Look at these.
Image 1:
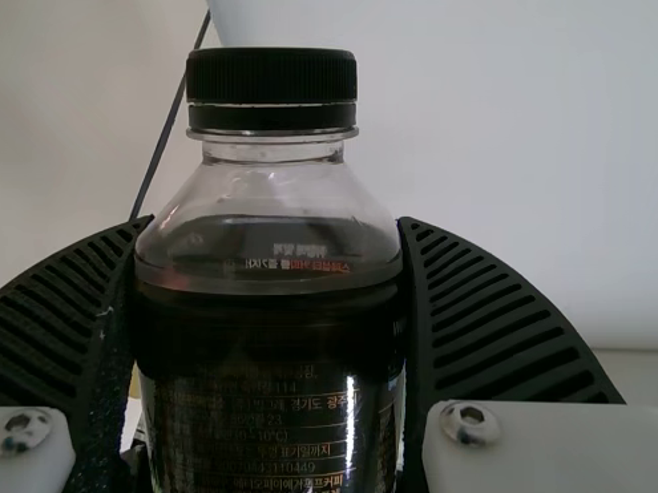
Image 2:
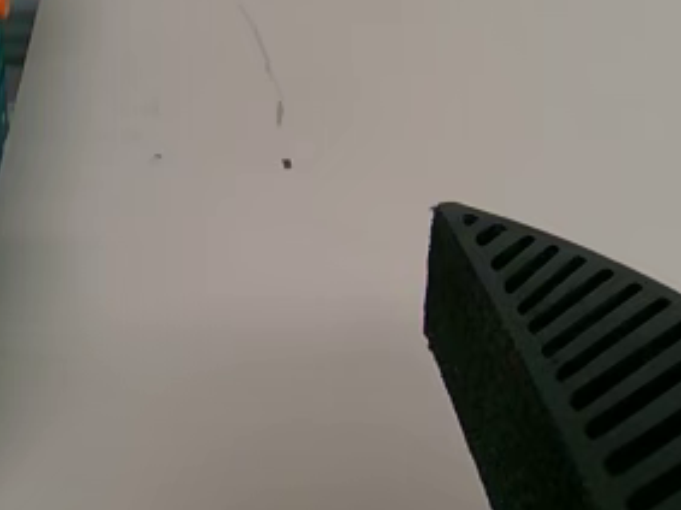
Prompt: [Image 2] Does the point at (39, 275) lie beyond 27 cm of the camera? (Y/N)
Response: Y

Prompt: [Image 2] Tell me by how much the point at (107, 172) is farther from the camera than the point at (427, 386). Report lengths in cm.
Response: roughly 5.5 cm

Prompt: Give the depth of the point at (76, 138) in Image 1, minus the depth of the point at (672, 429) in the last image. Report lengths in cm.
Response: 33.4 cm

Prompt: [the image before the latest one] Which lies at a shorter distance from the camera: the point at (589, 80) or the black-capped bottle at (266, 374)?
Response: the black-capped bottle at (266, 374)

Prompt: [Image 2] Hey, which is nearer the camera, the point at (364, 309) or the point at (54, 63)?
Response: the point at (364, 309)

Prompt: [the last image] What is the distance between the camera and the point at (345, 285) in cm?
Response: roughly 37.1 cm

